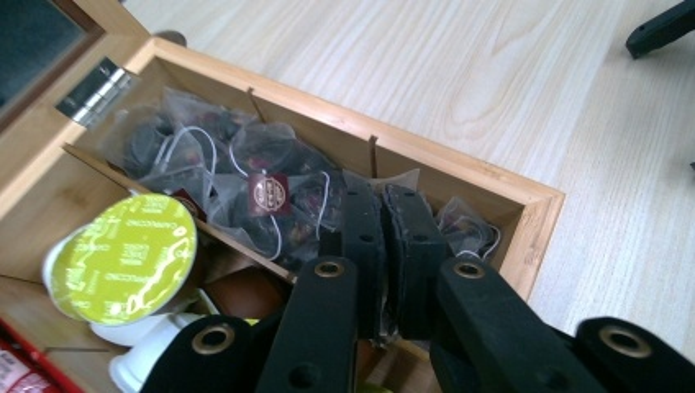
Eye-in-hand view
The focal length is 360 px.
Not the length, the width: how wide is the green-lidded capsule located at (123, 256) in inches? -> 2.3
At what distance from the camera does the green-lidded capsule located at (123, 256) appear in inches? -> 5.4
